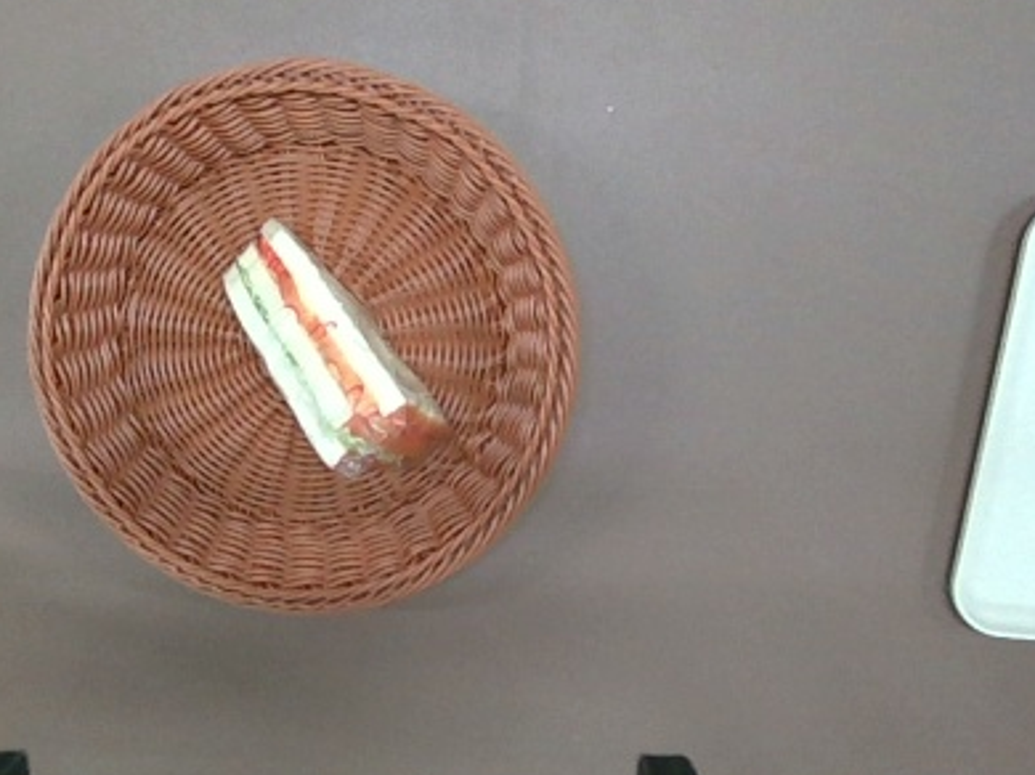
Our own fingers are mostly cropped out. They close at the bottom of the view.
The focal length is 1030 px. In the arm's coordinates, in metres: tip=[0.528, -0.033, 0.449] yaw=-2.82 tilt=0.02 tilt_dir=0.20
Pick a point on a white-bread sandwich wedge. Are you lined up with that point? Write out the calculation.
White-bread sandwich wedge: pixel (367, 412)
Going straight down, the gripper lands at: (406, 433)
Gap right in the image: about -0.018 m
Gap up in the image: about 0.013 m
Image right, in the arm's axes = (cos(yaw), sin(yaw)) = (cos(-2.82), sin(-2.82)) = (-0.949, -0.316)
Image up, in the arm's axes = (-sin(yaw), cos(yaw)) = (0.316, -0.949)
Move = gap right * image right + gap up * image up = -0.018 * (-0.949, -0.316) + 0.013 * (0.316, -0.949) = (0.021, -0.007) m
Target = tip + move = (0.528, -0.033) + (0.021, -0.007) = (0.549, -0.040) m
Distance to move = sqrt(0.021^2 + (-0.007)^2) = 0.022 m
Lined up (within 0.02 m)? 0.022 >= 0.02, so no
